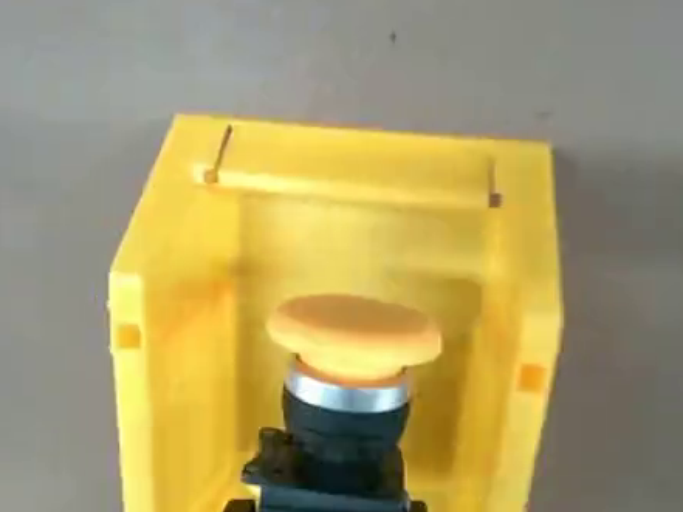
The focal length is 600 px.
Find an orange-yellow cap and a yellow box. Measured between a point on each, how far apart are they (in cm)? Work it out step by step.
Orange-yellow cap: at (350, 337), depth: about 12.0 cm
Yellow box: at (172, 359), depth: about 17.1 cm
Gap across the image: about 5.2 cm
Depth gap = 17.1 - 12.0 = 5.1 cm
Distance = sqrt(gap across the image^2 + depth gap^2) = sqrt(5.2^2 + 5.1^2) = 7.3 cm
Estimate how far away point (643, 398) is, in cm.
22.3
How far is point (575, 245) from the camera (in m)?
0.206
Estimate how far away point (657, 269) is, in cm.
20.7
